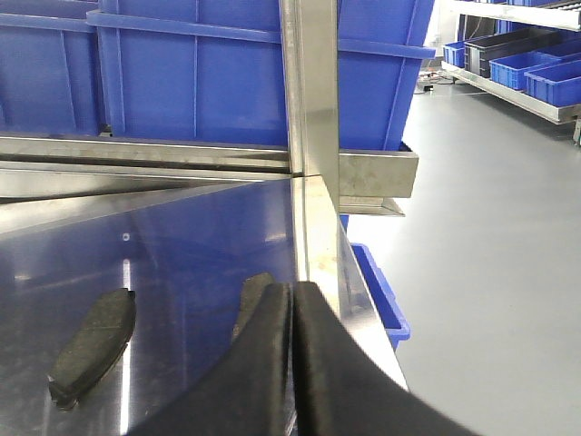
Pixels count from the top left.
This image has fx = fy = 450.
The estimated depth of pixel column 497, row 351 from the camera is 147 cm.
The camera sees pixel column 134, row 385 at a depth of 29 cm.
From where the picture was taken, pixel column 263, row 166 is about 67 cm away.
Pixel column 254, row 264 has a depth from the camera of 42 cm.
From the lens, pixel column 95, row 297 is about 38 cm away.
